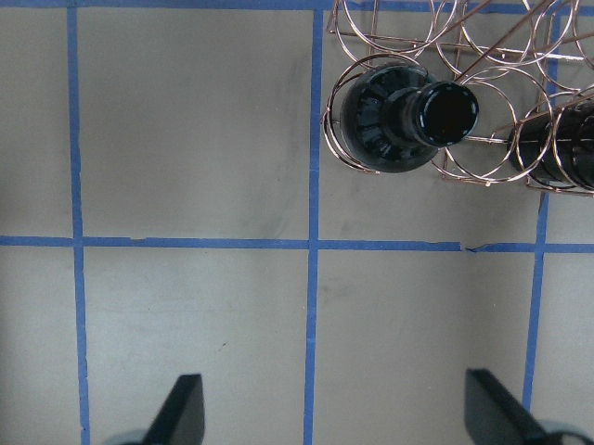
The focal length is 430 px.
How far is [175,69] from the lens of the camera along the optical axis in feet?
1.39

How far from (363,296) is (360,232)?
0.07 metres

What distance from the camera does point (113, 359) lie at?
0.46 meters

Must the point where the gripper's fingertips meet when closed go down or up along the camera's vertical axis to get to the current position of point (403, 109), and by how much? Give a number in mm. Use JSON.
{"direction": "up", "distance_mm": 113}

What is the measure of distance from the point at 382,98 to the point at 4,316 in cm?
45.2

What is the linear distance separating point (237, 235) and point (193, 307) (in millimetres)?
91

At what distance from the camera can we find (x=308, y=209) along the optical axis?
1.451 ft

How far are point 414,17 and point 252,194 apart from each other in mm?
236

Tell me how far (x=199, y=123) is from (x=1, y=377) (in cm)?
35.1

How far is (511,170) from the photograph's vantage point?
1.430 feet

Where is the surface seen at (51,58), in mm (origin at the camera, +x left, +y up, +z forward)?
(249, 160, 423)

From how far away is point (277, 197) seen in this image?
441 millimetres

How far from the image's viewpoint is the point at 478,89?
42.8 centimetres

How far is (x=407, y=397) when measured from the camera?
467 mm

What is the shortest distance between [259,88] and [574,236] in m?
0.36

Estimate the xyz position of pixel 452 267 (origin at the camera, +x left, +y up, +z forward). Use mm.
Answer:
(-157, -50, 450)

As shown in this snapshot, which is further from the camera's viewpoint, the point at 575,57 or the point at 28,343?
the point at 28,343

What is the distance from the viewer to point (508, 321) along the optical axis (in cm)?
45.7

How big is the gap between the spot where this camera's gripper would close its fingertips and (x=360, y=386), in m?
0.33

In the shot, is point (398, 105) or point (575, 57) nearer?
point (398, 105)

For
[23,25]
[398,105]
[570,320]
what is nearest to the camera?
[398,105]

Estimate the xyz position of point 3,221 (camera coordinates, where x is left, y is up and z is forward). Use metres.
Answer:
(0.310, -0.001, 0.443)

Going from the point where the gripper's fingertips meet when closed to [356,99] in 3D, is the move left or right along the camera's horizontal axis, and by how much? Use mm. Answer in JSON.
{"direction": "right", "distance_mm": 23}

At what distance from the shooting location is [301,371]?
0.46 m

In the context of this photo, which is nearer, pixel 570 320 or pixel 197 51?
pixel 197 51

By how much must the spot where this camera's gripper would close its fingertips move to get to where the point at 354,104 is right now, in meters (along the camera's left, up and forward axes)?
(-0.022, 0.132, 0.108)

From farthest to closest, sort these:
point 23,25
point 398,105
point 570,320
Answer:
1. point 570,320
2. point 23,25
3. point 398,105
